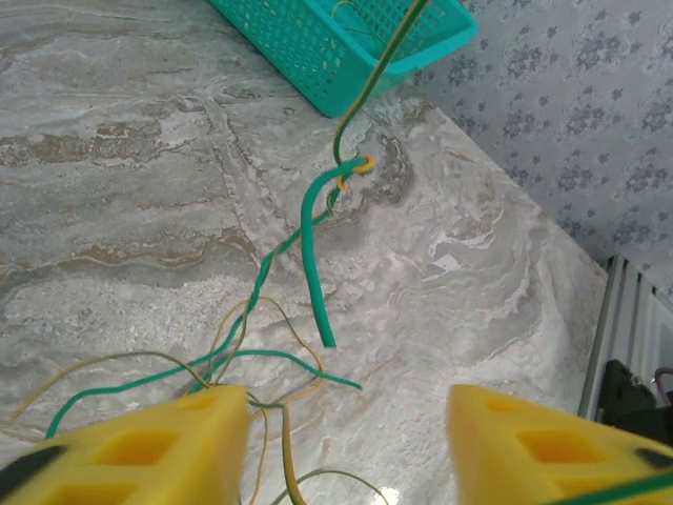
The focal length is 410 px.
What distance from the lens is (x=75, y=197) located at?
29.3 centimetres

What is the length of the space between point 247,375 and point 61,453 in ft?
0.769

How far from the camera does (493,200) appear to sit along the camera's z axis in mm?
536

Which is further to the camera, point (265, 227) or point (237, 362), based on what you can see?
point (265, 227)

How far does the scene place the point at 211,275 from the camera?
0.313 meters

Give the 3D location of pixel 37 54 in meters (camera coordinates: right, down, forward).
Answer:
(-0.250, -0.163, 0.335)

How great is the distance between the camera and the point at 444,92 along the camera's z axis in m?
0.642

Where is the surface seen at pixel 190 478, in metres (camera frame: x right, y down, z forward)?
(-0.023, 0.034, 0.062)

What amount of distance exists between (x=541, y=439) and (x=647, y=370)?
573 mm

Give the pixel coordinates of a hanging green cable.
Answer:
(308, 254)

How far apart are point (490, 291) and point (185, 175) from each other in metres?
0.328

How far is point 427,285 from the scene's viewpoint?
1.343 ft

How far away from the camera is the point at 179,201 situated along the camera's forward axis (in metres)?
0.330

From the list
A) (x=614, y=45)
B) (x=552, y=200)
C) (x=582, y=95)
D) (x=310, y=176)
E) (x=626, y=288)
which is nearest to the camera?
(x=310, y=176)

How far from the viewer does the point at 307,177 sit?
1.334ft

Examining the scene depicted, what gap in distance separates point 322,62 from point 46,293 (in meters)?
0.306

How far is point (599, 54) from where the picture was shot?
51.1cm

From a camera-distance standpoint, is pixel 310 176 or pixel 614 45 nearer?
pixel 310 176
